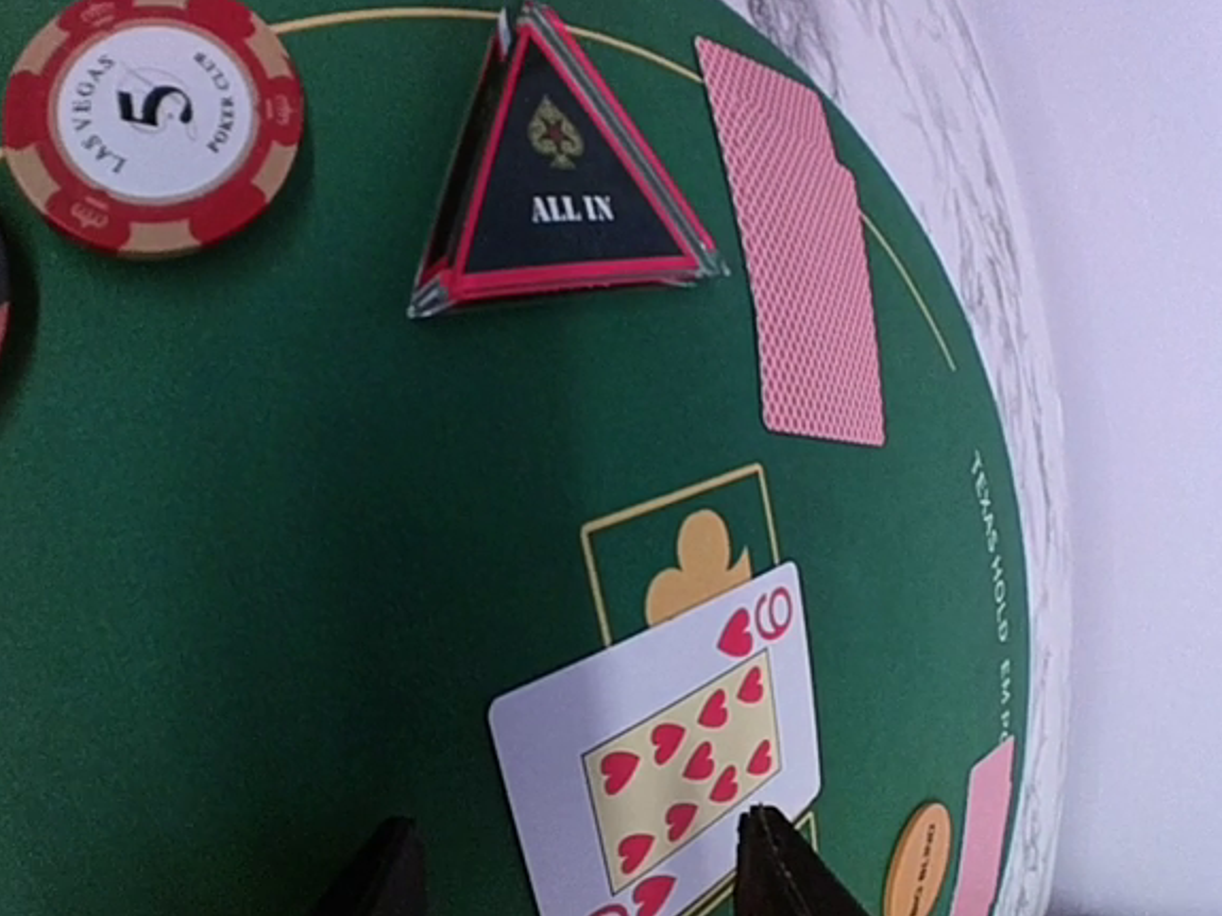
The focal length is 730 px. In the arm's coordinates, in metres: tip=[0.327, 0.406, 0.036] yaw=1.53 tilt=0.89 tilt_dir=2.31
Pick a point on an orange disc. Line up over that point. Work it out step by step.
Orange disc: at (917, 870)
Spot straight below the gripper: (498, 817)
Gap right in the image ≈ 0.167 m
Gap up in the image ≈ -0.066 m
Image right, in the arm's axes = (cos(yaw), sin(yaw)) = (cos(1.53), sin(1.53)) = (0.041, 0.999)
Image up, in the arm's axes = (-sin(yaw), cos(yaw)) = (-0.999, 0.041)
Move = gap right · image right + gap up · image up = 0.167 · (0.041, 0.999) + (-0.066) · (-0.999, 0.041) = (0.073, 0.164) m
Goal = tip + move = (0.327, 0.406) + (0.073, 0.164) = (0.400, 0.570) m
Length of the move = √(0.073² + 0.164²) = 0.180 m
Lined up before the move (within 0.02 m)? 0.180 ≥ 0.02, so no
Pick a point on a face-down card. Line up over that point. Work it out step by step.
Face-down card: at (795, 241)
Spot straight below the gripper: (498, 817)
Gap right in the image ≈ 0.091 m
Gap up in the image ≈ 0.125 m
Image right, in the arm's axes = (cos(yaw), sin(yaw)) = (cos(1.53), sin(1.53)) = (0.041, 0.999)
Image up, in the arm's axes = (-sin(yaw), cos(yaw)) = (-0.999, 0.041)
Move = gap right · image right + gap up · image up = 0.091 · (0.041, 0.999) + 0.125 · (-0.999, 0.041) = (-0.121, 0.096) m
Goal = tip + move = (0.327, 0.406) + (-0.121, 0.096) = (0.206, 0.502) m
Length of the move = √((-0.121)² + 0.096²) = 0.154 m
Lined up before the move (within 0.02 m)? 0.154 ≥ 0.02, so no
